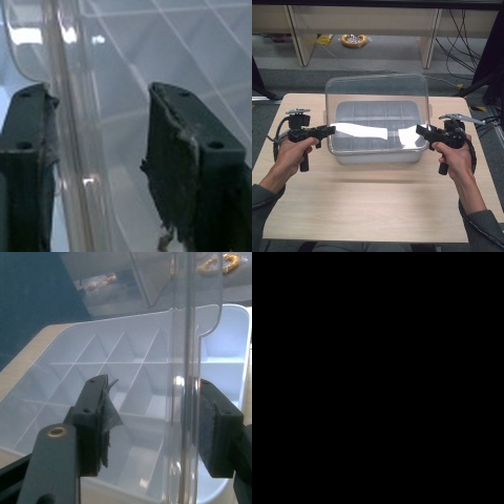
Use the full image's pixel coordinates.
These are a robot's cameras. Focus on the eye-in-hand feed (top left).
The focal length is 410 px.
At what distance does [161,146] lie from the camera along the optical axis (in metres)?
0.101

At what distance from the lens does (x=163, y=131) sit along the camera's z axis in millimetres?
99

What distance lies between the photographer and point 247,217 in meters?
0.077

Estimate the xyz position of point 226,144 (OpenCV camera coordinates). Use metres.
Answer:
(0.019, 0.003, 0.084)

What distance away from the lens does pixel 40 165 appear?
0.077 m

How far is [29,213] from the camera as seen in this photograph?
7.7 centimetres

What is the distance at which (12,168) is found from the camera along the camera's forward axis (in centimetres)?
7.5

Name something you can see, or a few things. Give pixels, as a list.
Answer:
- clear plastic hinged lid (196, 42)

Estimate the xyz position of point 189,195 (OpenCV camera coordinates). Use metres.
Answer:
(0.012, 0.014, 0.087)

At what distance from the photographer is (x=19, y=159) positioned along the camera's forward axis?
75 mm

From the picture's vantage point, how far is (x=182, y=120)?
9.3cm
